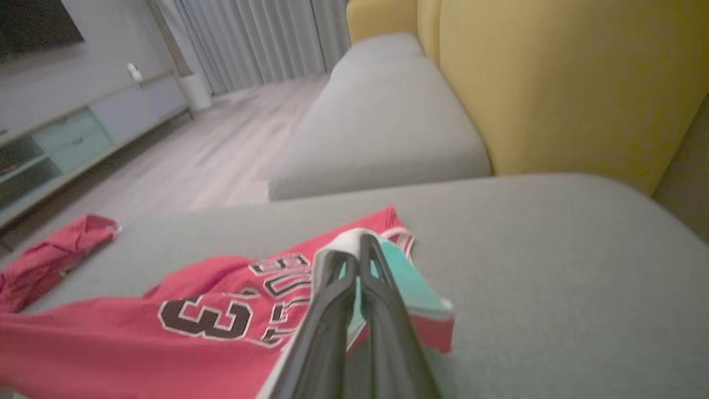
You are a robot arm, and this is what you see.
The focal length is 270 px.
Is it the surface at (611, 271) or the surface at (209, 215) that's closer to the camera?

The surface at (611, 271)

Of the garment at (167, 332) and the surface at (648, 153), which has the smaller depth?

The garment at (167, 332)

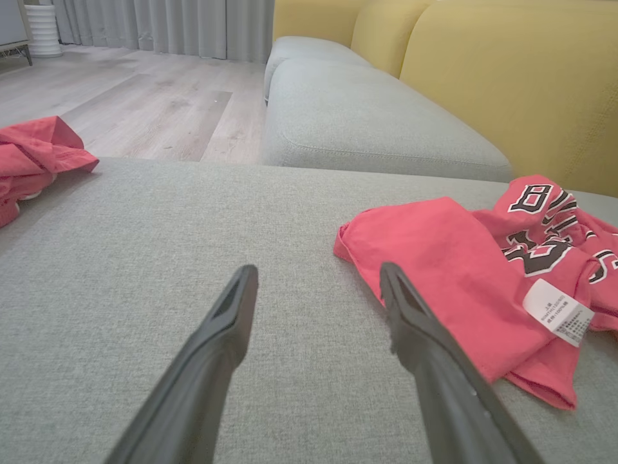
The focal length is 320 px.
Is it the surface at (379, 412) or the garment at (459, 283) that's closer to the camera?

The surface at (379, 412)

Of the surface at (204, 203) and the surface at (139, 32), which has the smaller depth?

The surface at (204, 203)

